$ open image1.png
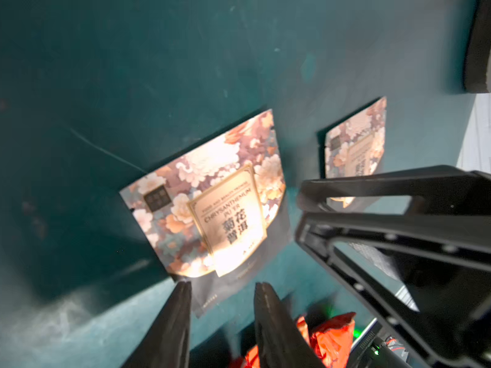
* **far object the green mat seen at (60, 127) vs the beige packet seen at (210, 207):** the beige packet
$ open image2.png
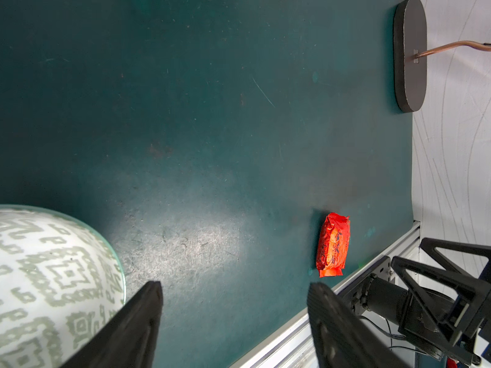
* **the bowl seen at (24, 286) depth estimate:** 137 millimeters
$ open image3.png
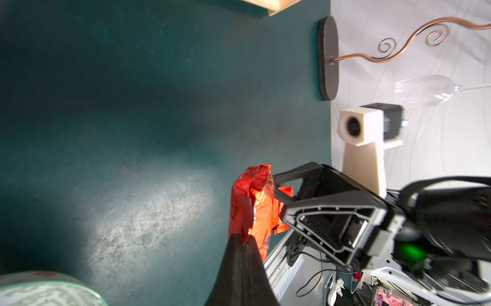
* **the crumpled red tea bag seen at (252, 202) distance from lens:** 87 millimeters
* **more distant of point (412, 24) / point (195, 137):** point (412, 24)
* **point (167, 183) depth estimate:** 201 millimeters
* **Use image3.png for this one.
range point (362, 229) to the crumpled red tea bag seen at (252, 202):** 131 millimeters
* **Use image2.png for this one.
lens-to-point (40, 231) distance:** 133 millimeters
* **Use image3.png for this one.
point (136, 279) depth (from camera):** 184 millimeters
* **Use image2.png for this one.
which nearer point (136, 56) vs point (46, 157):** point (46, 157)
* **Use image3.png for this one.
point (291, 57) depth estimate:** 377 millimeters
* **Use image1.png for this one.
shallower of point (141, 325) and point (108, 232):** point (108, 232)
